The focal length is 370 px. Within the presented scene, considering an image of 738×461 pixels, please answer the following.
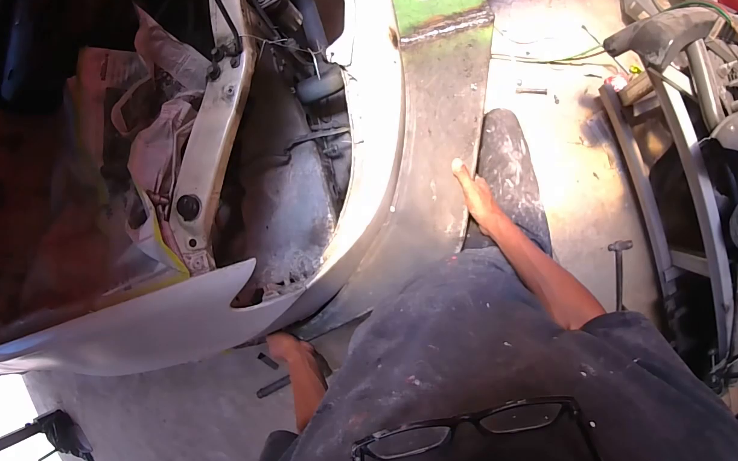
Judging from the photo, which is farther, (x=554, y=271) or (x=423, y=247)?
(x=423, y=247)

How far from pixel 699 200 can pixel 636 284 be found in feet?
2.241

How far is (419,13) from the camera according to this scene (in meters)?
0.650

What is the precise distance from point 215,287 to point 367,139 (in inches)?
13.87

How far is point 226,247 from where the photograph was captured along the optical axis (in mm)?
677

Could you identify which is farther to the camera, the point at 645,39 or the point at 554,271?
the point at 645,39

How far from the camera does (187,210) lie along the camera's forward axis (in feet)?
1.551

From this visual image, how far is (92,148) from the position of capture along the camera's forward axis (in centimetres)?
51.0

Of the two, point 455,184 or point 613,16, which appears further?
point 613,16

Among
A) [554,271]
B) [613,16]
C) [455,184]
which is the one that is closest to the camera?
[554,271]

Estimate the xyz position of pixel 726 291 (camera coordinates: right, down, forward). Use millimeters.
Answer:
(1123, 236, 758)

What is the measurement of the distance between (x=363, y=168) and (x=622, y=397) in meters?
0.529

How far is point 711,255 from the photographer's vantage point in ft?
2.630

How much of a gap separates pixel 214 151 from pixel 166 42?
285 millimetres

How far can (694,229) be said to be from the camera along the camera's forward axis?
1242 millimetres

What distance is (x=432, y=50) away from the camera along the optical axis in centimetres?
65.0

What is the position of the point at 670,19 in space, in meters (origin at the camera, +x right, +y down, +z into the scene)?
(0.815, -0.565, 0.638)

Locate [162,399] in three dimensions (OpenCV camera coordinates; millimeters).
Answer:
(-1174, 968, 1703)

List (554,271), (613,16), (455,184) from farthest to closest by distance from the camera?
(613,16)
(455,184)
(554,271)

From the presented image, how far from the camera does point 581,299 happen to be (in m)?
0.449

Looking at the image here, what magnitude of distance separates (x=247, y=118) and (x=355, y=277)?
1.187 ft

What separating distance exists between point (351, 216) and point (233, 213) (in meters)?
0.246

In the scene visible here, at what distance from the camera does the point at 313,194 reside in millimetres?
712
